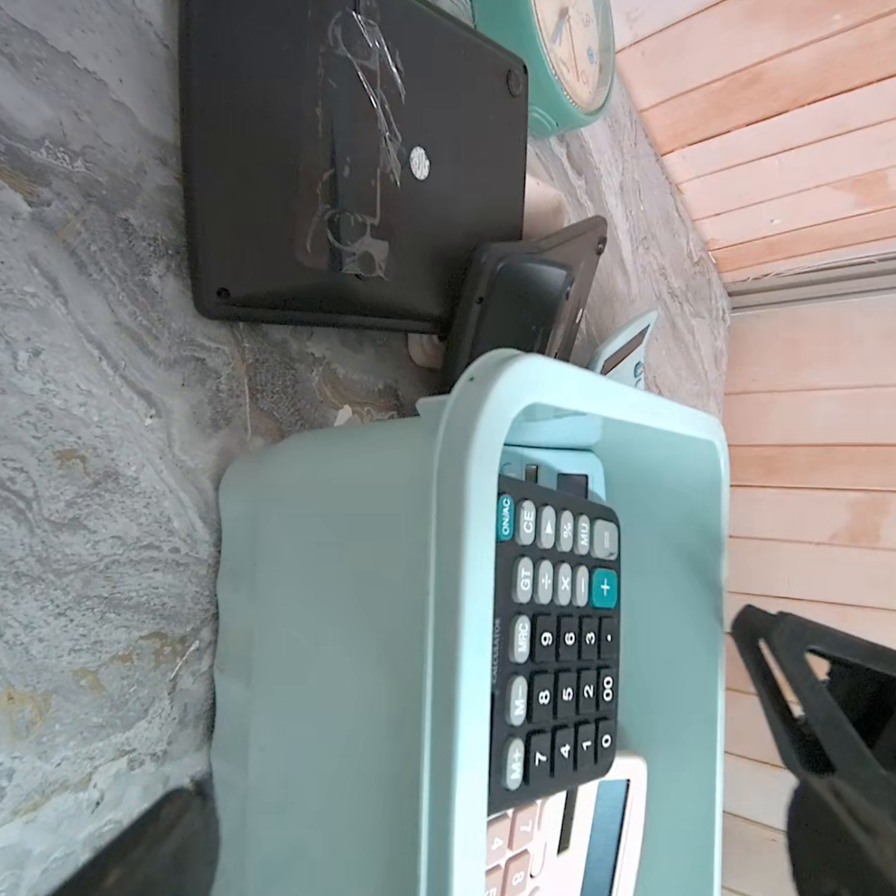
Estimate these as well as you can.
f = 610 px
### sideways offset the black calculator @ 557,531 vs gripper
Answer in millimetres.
21 mm to the right

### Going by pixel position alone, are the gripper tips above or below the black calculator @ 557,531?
below

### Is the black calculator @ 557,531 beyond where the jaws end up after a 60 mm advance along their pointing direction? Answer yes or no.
yes

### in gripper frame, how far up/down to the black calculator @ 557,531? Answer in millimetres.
39 mm down

